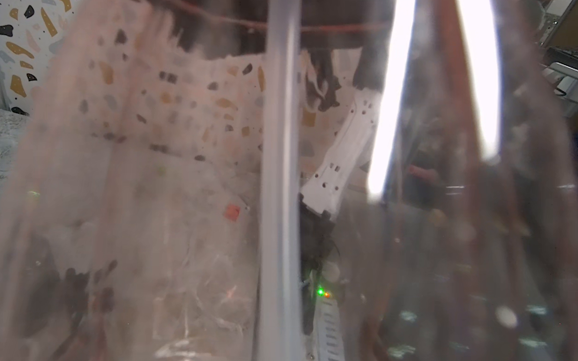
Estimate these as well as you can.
The range from the camera to the surface at (x=27, y=28) is 24.8 inches.
The distance from the camera to the surface at (x=15, y=122) is 25.4 inches.
In the real scene, the surface at (x=6, y=176) and the surface at (x=15, y=122) are separated by 7.8 inches, point to point.
